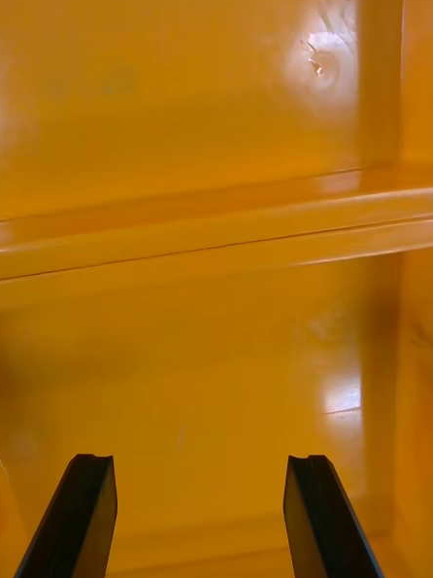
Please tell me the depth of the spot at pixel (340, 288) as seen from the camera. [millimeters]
The estimated depth of the spot at pixel (340, 288) from the camera is 261 millimeters.
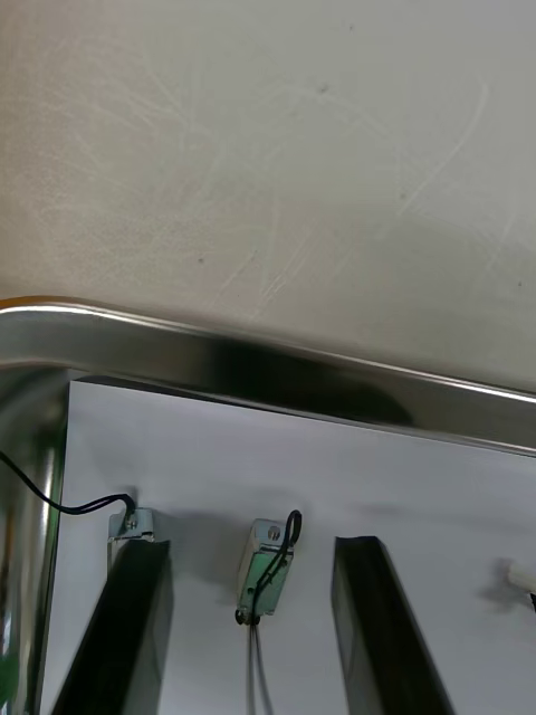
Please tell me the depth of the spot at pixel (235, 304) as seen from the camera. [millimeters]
The estimated depth of the spot at pixel (235, 304) from the camera is 105 millimeters.
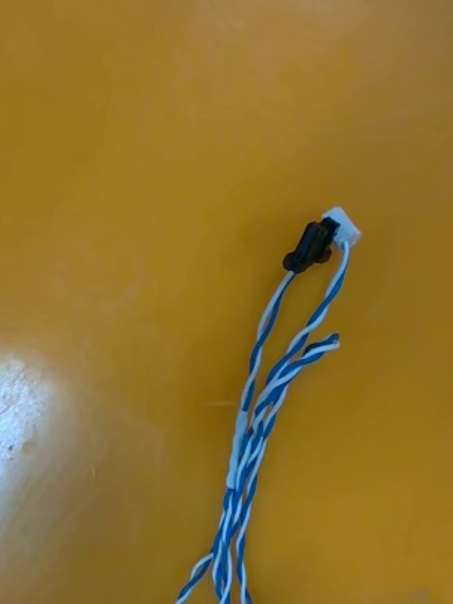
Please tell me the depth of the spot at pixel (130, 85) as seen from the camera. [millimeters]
The estimated depth of the spot at pixel (130, 85) from the camera is 132 millimeters.
